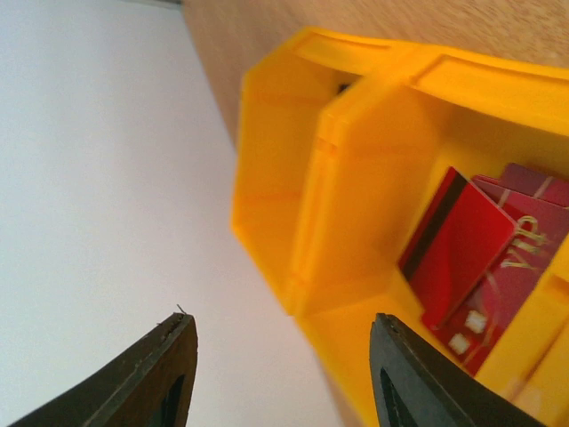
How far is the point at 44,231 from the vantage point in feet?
1.132

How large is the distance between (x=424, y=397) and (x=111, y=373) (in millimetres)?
59

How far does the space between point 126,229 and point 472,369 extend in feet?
1.109

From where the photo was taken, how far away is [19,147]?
391 millimetres

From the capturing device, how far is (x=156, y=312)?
337 mm

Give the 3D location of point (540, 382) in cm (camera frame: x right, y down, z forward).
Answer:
(7.6, 5.1, 10.2)

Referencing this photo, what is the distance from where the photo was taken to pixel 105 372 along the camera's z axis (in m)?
0.063

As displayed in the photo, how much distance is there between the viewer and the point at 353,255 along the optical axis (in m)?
0.220

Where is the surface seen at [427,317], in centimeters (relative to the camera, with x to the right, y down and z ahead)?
(9.3, 6.8, 22.0)

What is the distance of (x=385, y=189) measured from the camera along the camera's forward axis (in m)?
0.203

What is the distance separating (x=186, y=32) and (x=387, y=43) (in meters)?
0.558

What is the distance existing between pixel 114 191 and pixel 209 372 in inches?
8.92

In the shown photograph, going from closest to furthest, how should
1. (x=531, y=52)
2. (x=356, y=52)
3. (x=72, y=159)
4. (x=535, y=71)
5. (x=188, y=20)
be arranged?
(x=535, y=71) < (x=531, y=52) < (x=356, y=52) < (x=72, y=159) < (x=188, y=20)

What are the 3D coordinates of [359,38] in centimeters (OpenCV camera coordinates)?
(4.9, -10.7, 21.6)

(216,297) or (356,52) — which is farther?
(216,297)

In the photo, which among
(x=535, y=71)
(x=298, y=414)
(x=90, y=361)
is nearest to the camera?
(x=535, y=71)

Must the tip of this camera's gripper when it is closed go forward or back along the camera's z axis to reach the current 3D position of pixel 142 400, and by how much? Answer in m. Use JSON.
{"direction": "back", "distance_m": 0.028}

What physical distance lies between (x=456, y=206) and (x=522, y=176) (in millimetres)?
38

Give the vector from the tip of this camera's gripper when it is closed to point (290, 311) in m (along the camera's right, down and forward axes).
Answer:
(0.005, 0.034, 0.139)

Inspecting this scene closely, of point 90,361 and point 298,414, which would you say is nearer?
point 90,361

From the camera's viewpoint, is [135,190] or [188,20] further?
[188,20]

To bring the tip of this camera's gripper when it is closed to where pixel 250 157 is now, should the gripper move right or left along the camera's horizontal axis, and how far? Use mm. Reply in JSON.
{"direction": "left", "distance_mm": 27}

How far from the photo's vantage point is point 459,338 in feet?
0.662

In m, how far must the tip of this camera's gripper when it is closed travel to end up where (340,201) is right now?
0.108

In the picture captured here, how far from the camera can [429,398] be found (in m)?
0.064

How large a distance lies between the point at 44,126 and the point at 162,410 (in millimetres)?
453

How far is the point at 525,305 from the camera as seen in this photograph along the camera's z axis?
103 millimetres
